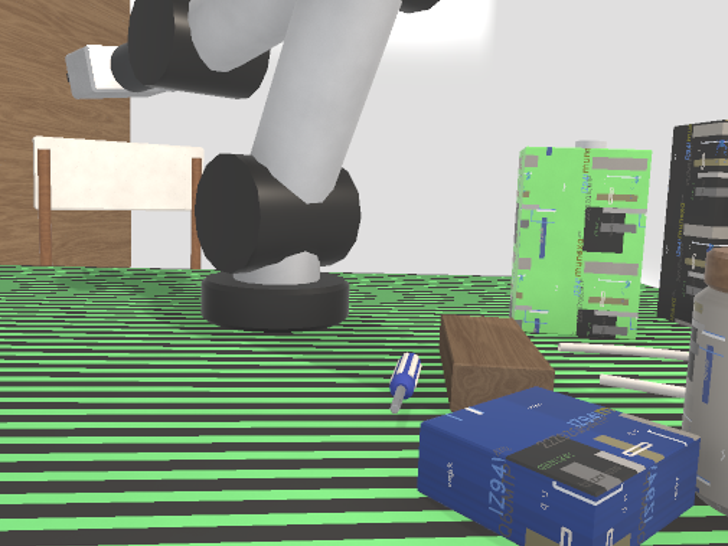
Say the depth of pixel [245, 52]. Measure in millimeters. No need to be exact.
Answer: 577 mm
is the box at [580, 241] behind the screwdriver at [404, 379] depth-wise
Answer: yep
Of the block at [489, 360] and pixel [594, 468], which lies nearer to the camera?
Answer: pixel [594, 468]
Depth ordering question: pixel [196, 287] in front of pixel [280, 33] relative to the camera?
Answer: nope
Determine whether pixel [647, 296] is located at a distance greater than 2000 mm from the camera.
Answer: nope
Need depth of pixel [607, 332] from the camera. Measure in millimeters. No need to be exact.
Answer: 530 mm
Checking: how far is pixel [391, 442] from my camera right now, in millimeters? No need to be exact.
Answer: 299 mm
